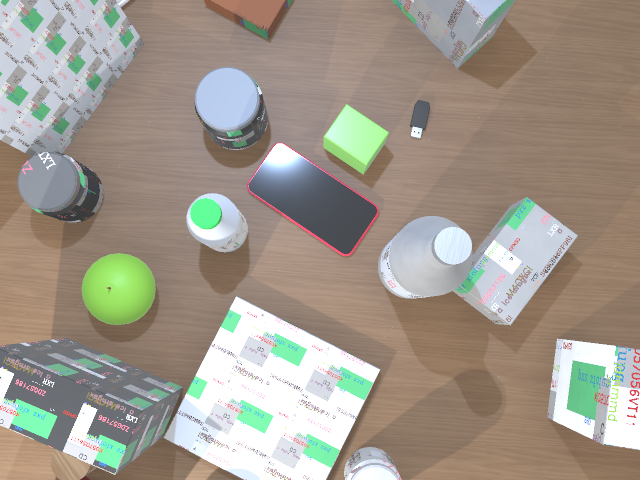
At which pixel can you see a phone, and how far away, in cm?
[312,199], 90.9 cm

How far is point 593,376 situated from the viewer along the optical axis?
0.766m

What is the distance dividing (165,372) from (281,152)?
0.293 metres

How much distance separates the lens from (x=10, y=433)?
893 millimetres

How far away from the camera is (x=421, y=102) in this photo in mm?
921

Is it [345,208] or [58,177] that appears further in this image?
[345,208]

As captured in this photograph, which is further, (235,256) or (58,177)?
(235,256)

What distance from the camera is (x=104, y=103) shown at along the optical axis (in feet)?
3.047

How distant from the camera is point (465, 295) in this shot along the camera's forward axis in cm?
86.7

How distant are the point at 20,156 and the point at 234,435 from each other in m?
0.420

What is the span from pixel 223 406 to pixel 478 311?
1.039 feet

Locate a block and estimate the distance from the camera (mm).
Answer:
(355,139), 860 mm

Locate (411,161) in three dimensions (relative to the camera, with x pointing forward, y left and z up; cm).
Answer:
(92.1, -11.0, 9.4)

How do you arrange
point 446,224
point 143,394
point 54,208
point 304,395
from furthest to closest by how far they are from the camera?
1. point 304,395
2. point 54,208
3. point 143,394
4. point 446,224

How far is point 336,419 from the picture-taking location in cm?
87.4

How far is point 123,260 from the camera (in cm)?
85.0

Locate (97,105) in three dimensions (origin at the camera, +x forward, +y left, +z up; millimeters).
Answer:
(926, 268, 162)

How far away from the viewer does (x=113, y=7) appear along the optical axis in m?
0.810

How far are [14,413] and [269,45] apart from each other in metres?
0.509
